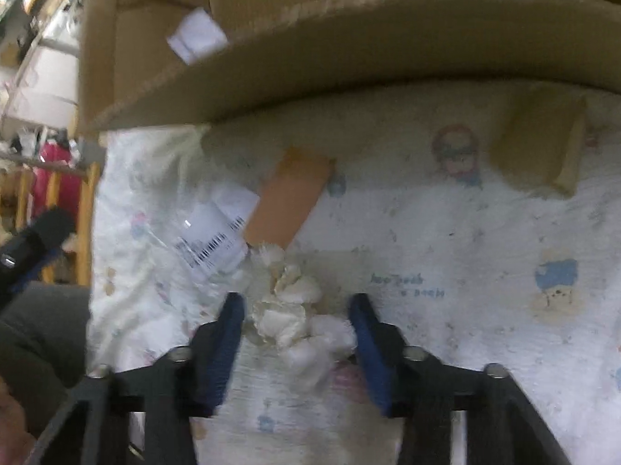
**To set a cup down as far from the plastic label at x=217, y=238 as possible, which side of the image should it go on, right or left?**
right

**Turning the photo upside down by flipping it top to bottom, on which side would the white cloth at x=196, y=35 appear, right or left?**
left

